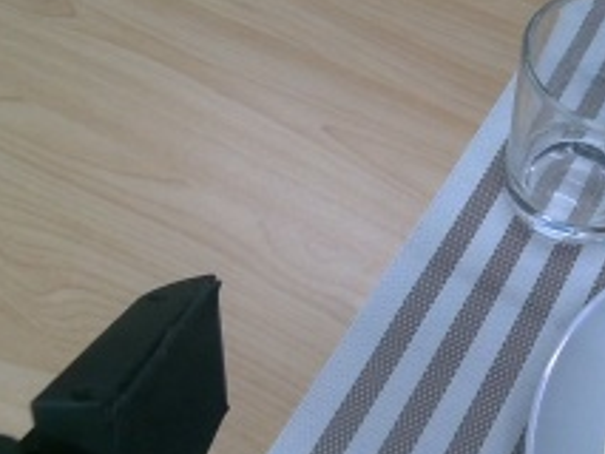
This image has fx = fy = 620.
Could you estimate how far the ribbed striped placemat at (458,395) is from the camera? (Unit: inches) No need to be exact. Reply in plain English. The camera is 9 inches from the ribbed striped placemat at (458,395).
distance camera the surface at (262,427)
(Unit: inches) No need to be exact. Reply in plain English. Approximately 10 inches.
Less than 14 inches from the camera: is that where the surface at (592,21) is? yep
How much distance separates the camera from the surface at (285,202)? (Unit: inches) No need to be exact. Reply in plain English. Looks like 12 inches.
Estimate the camera's range to the surface at (379,245). (Unit: inches) No need to be exact. Reply in plain English. That's 11 inches.
How much distance separates the camera from the surface at (421,114)? (Unit: inches) No need to be exact. Reply in plain English. Its depth is about 12 inches.
What's the camera depth reading for the surface at (453,114)? (Unit: inches) No need to be exact. Reply in plain English. Its depth is about 12 inches.
Now find how far the surface at (262,427) is from the ribbed striped placemat at (458,395). (Unit: inches) No need to be exact. Reply in plain English. That's roughly 3 inches.
